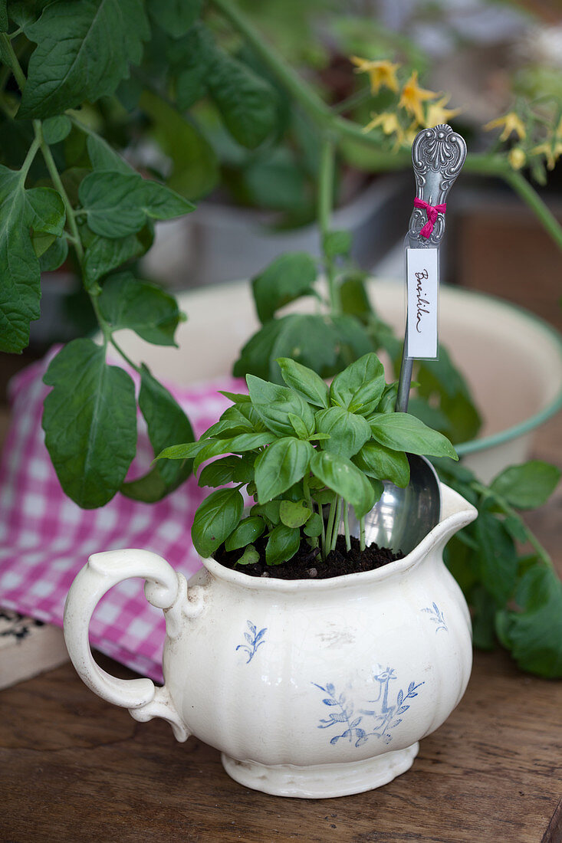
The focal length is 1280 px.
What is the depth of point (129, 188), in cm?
54.4
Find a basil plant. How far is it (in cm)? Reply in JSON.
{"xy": [301, 460], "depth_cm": 47.7}
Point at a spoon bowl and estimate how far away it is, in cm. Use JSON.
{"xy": [404, 510], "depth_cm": 54.6}
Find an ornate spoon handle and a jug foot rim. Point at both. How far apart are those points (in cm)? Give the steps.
Ornate spoon handle: pixel (430, 208), depth ≈ 50.5 cm
Jug foot rim: pixel (322, 775), depth ≈ 53.1 cm
Offset in the image plane ≈ 23.5 cm
Depth offset = 53.1 − 50.5 = 2.6 cm
Total distance = √(offset in the image plane² + depth offset²) = √(23.5² + 2.6²) = 23.6 cm
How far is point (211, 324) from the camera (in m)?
0.816
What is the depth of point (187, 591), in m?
0.520
